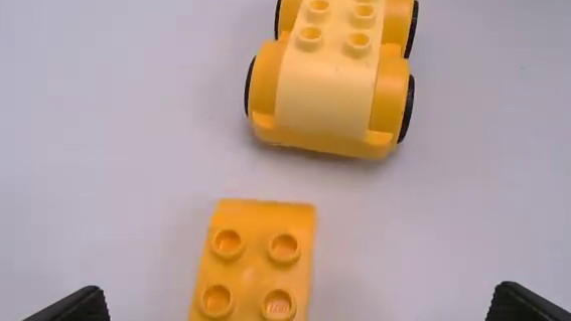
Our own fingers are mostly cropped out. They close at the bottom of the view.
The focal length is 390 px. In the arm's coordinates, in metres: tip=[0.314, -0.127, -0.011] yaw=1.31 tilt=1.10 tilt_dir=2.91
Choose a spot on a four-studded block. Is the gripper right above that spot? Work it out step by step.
Four-studded block: pixel (251, 305)
Spot straight below the gripper: (300, 313)
Error right in the image ≈ -0.013 m
Error up in the image ≈ 0.003 m
Image right, in the arm's axes = (cos(yaw), sin(yaw)) = (cos(1.31), sin(1.31)) = (0.258, 0.966)
Image up, in the arm's axes = (-sin(yaw), cos(yaw)) = (-0.966, 0.258)
Move = error right * image right + error up * image up = -0.013 * (0.258, 0.966) + 0.003 * (-0.966, 0.258) = (-0.006, -0.012) m
Goal = tip + move = (0.314, -0.127) + (-0.006, -0.012) = (0.308, -0.139) m
Distance to move = sqrt((-0.006)^2 + (-0.012)^2) = 0.013 m
Lined up (within 0.02 m)? 0.013 < 0.02, so yes
